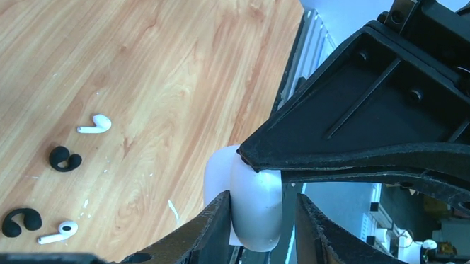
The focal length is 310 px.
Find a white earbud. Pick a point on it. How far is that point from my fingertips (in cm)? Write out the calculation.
Where the fingertips would meet: pixel (262, 197), depth ≈ 14.9 cm
White earbud: pixel (102, 122), depth ≈ 31.8 cm
Forward = object depth - fingertip depth = 31.8 - 14.9 = 16.9 cm
Right of the fingertips ≈ -16.9 cm
Down from the fingertips ≈ -5.8 cm
Total distance = √(forward² + right² + down²) = √(16.9² + (-16.9)² + (-5.8)²) = 24.6 cm
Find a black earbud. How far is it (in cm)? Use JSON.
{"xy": [33, 222], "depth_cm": 26.1}
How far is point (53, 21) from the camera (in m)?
0.294
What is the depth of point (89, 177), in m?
0.311
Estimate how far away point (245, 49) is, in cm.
52.5
